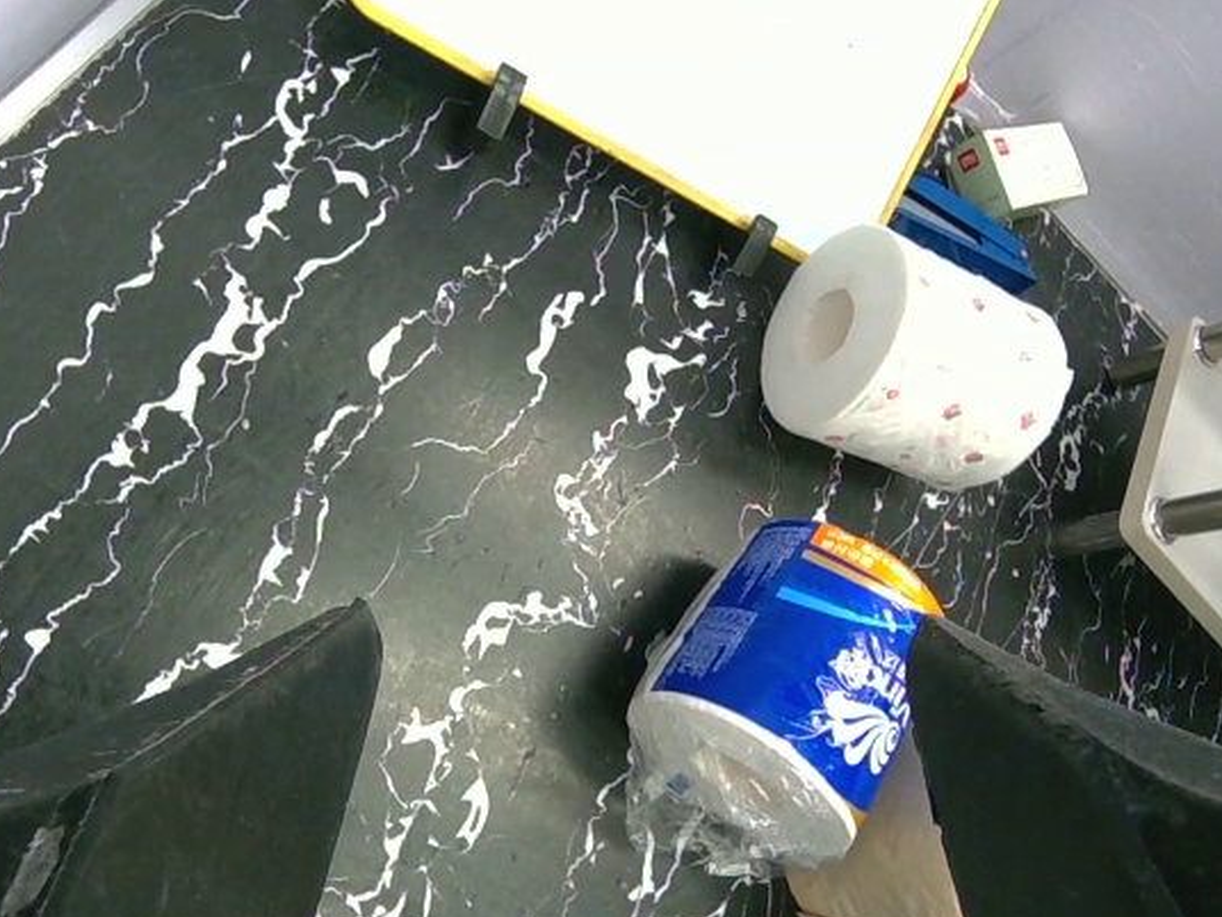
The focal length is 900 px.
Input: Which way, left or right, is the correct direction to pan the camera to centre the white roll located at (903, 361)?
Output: Right.
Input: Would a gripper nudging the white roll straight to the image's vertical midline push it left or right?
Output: Left.
